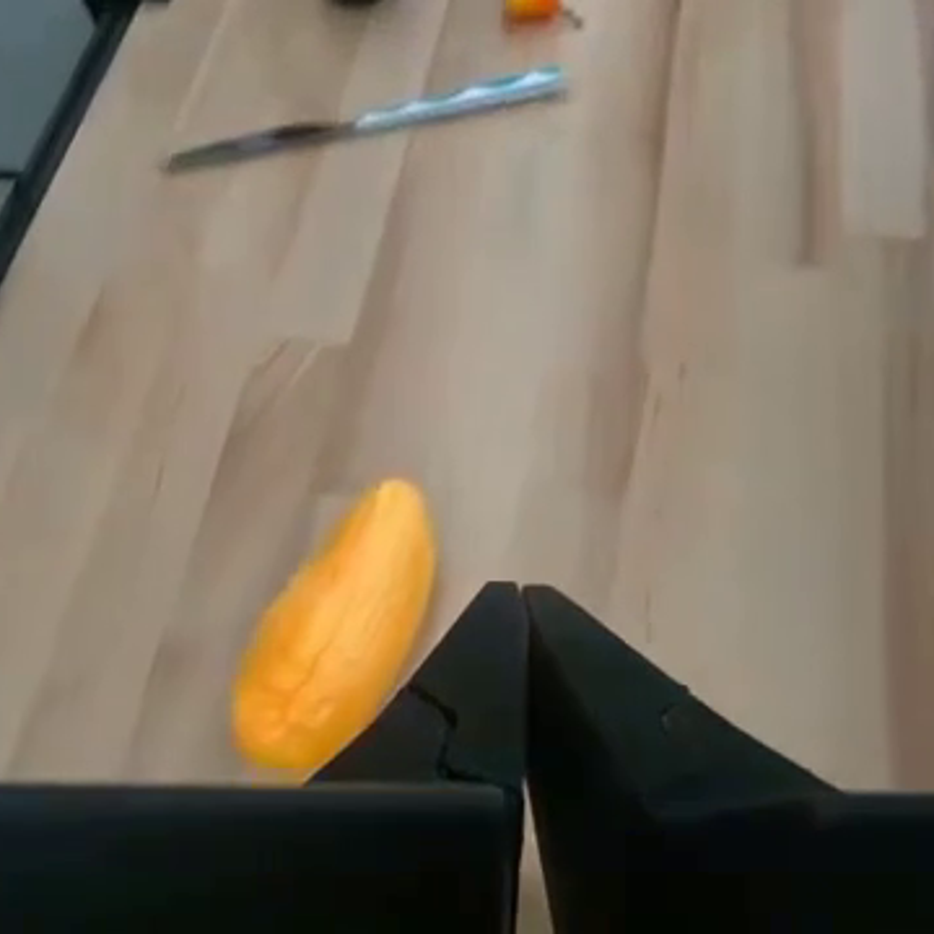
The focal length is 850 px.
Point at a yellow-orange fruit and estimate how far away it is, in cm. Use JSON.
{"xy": [335, 636], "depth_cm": 30.4}
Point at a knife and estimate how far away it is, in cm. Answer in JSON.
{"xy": [543, 81], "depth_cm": 47.0}
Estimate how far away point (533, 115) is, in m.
0.472
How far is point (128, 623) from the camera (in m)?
0.362
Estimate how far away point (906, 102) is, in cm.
46.0
